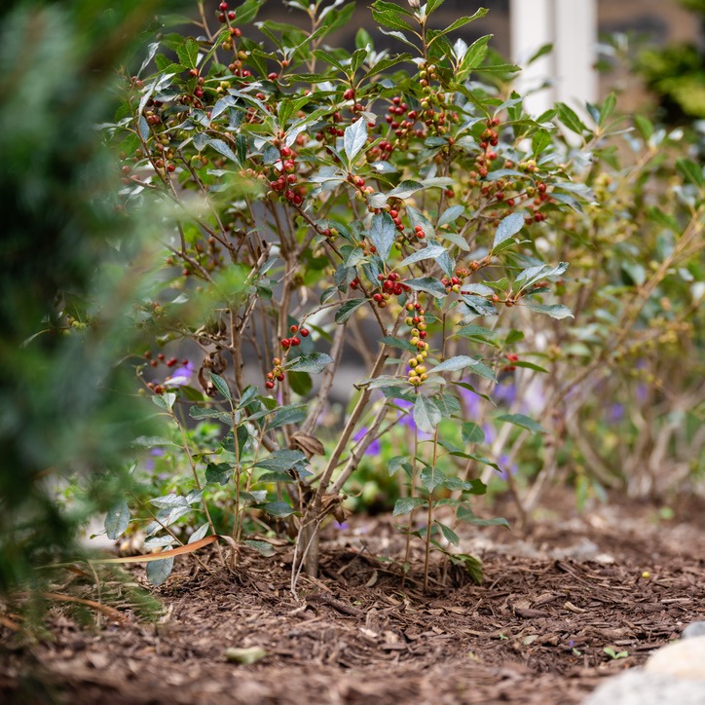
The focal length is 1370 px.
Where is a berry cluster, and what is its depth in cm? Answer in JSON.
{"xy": [418, 344], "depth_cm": 159.3}
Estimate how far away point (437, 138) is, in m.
1.75
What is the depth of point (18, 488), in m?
1.25
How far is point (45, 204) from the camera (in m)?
1.27
